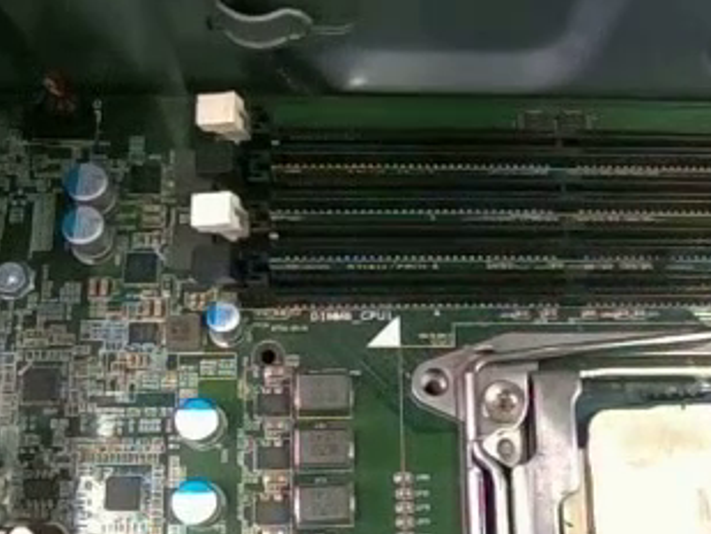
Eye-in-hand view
depth of the green motherboard near (54, 397) (cm):
17.8
spatial distance the surface at (159, 298) to the cpu near (696, 519) (cm):
11.2
camera-to-cpu near (696, 519) distance (cm):
16.4
the surface at (341, 327) depth (cm):
18.3
distance between the green motherboard near (54, 397) and the surface at (686, 47) (cm):
14.4
the surface at (654, 88) observed depth (cm):
20.0
estimated depth of the surface at (42, 516) (cm):
17.1
